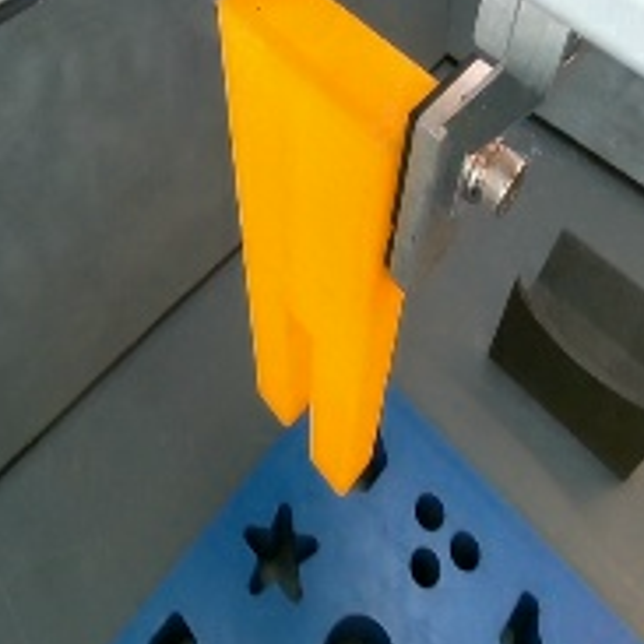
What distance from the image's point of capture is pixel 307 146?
0.128 metres

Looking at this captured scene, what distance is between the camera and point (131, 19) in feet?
1.414

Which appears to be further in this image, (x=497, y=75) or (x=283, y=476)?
(x=283, y=476)

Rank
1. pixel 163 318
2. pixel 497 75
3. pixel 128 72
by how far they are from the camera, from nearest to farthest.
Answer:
pixel 497 75 < pixel 128 72 < pixel 163 318

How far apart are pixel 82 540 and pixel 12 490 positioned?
0.212 ft

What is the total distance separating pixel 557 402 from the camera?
1.413 ft

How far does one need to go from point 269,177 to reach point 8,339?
33.1 centimetres

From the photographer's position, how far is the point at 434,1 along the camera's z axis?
2.011ft

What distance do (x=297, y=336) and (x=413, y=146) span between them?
0.104m

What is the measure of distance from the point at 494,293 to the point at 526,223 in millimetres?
77

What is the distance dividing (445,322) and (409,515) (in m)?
0.163

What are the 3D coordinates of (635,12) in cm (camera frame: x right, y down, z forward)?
(3.7, -2.7, 6.5)

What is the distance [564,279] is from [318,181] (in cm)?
40.5

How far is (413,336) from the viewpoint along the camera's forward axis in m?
0.470

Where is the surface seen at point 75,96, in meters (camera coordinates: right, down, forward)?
(-0.191, -0.131, 0.411)

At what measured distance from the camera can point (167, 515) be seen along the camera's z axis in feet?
1.295

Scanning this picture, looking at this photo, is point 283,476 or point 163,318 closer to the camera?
point 283,476

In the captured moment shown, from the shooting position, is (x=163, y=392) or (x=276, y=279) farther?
(x=163, y=392)

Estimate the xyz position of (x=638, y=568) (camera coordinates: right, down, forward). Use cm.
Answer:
(21.7, 12.6, 39.2)

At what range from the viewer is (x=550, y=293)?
19.09 inches

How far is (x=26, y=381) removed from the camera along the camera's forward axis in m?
0.404

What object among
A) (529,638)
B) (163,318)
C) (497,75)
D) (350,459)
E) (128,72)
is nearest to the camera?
(497,75)

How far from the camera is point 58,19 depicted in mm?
401
